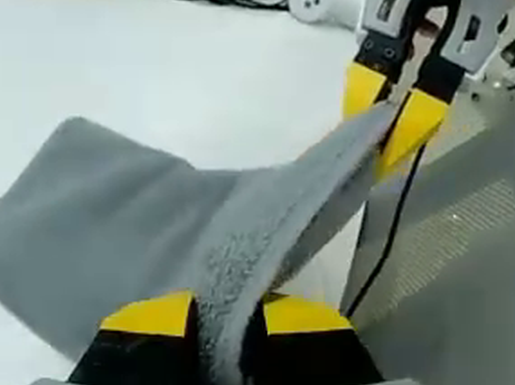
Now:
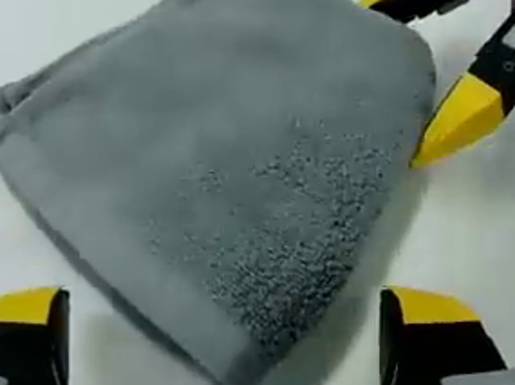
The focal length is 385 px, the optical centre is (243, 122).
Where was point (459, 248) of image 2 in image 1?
hidden
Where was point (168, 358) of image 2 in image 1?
hidden
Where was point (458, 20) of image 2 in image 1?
[263, 108]
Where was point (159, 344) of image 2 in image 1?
hidden
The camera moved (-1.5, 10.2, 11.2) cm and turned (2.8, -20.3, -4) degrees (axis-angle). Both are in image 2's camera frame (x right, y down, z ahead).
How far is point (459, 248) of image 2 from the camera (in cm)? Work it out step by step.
Match in image 1: hidden, so can't triangulate
Depth by eye ≈ 14.2 cm
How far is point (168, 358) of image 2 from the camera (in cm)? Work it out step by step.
Match in image 1: hidden, so can't triangulate
Depth by eye ≈ 11.5 cm
